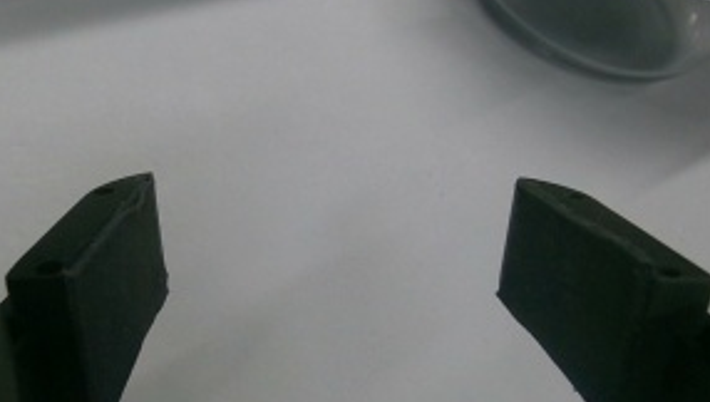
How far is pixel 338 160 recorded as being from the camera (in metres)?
0.187

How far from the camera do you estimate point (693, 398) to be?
0.075 meters

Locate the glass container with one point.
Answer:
[616,3]

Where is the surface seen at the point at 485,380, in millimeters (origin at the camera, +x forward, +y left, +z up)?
(157, -37, -52)

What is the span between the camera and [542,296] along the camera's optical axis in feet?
0.322

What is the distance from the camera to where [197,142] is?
17.4 cm

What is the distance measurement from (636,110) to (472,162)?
0.098 m

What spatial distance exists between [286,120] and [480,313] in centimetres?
9.1

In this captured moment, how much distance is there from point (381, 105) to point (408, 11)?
64 mm

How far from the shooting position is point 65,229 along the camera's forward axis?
78 mm

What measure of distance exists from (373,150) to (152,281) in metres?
0.113

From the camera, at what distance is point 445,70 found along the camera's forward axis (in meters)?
0.231

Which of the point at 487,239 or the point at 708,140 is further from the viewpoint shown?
the point at 708,140

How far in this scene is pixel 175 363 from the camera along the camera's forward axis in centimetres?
13.3

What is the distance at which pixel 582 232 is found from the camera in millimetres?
89

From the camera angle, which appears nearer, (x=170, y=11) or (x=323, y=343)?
(x=323, y=343)

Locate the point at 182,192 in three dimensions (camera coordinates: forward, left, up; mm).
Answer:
(161, 53, 3)

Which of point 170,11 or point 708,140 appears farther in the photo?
point 708,140
